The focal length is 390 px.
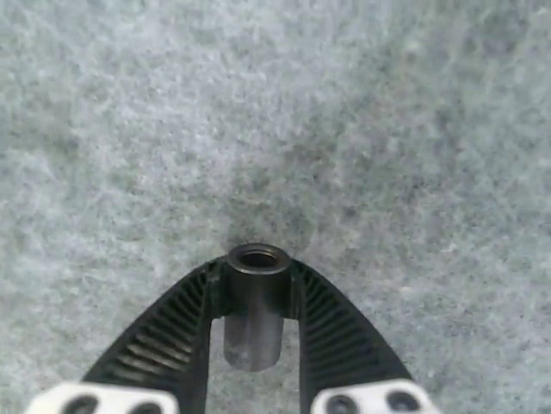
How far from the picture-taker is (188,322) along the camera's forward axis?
95 millimetres

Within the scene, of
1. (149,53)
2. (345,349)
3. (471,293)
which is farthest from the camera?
(471,293)

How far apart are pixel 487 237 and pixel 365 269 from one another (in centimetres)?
4.1

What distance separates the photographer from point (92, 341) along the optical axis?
5.41 inches

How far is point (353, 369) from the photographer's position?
8.3 centimetres

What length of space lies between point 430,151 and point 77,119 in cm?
10.6

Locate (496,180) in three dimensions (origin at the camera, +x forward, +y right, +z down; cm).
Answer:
(12.2, 6.6, -0.8)

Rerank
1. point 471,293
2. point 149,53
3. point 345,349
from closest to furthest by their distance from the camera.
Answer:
point 345,349
point 149,53
point 471,293

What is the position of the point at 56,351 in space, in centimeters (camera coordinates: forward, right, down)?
(13.9, -8.1, 5.1)

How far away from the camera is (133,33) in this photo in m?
0.11

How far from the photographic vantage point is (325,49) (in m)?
0.11

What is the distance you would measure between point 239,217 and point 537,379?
128mm

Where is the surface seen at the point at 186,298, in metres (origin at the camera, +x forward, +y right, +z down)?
(0.103, -0.026, 0.024)

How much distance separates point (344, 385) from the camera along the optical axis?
79 mm

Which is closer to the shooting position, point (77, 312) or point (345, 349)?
point (345, 349)

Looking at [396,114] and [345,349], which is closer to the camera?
[345,349]

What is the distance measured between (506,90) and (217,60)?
0.09 meters

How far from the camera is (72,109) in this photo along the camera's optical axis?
0.12m

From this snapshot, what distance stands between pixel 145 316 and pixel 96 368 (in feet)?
0.06

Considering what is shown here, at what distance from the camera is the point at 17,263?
129 millimetres

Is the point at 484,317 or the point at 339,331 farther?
the point at 484,317

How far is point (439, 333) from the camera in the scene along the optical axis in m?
0.14

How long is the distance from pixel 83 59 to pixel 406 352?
0.464 feet
